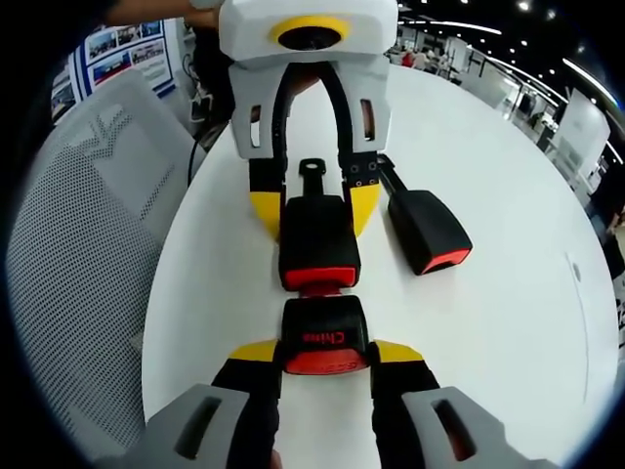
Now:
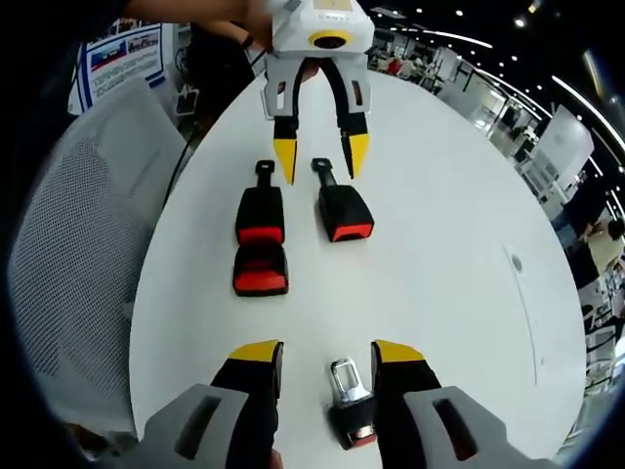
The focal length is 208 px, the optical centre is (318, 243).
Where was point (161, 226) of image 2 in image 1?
[168, 256]
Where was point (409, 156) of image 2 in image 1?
[465, 152]
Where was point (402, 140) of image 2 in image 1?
[452, 133]
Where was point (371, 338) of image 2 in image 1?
hidden
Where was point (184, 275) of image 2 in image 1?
[203, 332]
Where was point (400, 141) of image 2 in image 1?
[450, 134]
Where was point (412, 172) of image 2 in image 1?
[474, 171]
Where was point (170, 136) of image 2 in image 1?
[176, 136]
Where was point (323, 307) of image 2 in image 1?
hidden
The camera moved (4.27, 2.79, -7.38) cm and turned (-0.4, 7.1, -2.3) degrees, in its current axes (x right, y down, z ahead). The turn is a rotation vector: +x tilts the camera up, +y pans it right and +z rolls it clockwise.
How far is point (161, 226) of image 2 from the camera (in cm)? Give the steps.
Same point in image 1: (168, 256)
Lens distortion: too large to triangulate
Estimated depth ≈ 21.9 cm
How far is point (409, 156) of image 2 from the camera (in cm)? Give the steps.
Same point in image 1: (465, 152)
Lens distortion: too large to triangulate
Estimated depth ≈ 38.4 cm
